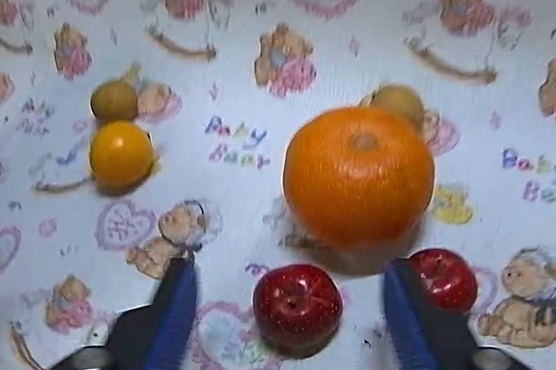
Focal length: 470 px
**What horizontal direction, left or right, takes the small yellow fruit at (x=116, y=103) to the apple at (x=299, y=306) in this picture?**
Right.

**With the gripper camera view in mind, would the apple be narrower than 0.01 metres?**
Nope.

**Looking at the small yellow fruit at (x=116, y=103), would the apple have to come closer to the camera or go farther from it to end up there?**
Farther.

